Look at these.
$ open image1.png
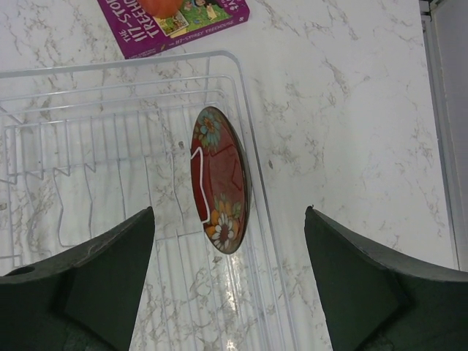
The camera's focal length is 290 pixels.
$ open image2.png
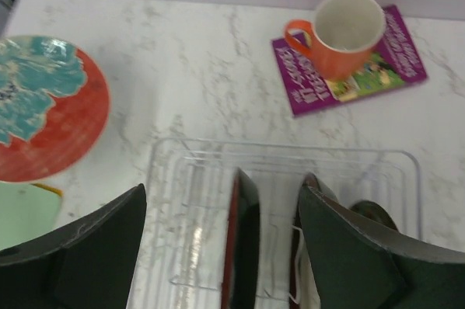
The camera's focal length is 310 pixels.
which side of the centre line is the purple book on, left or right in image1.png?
left
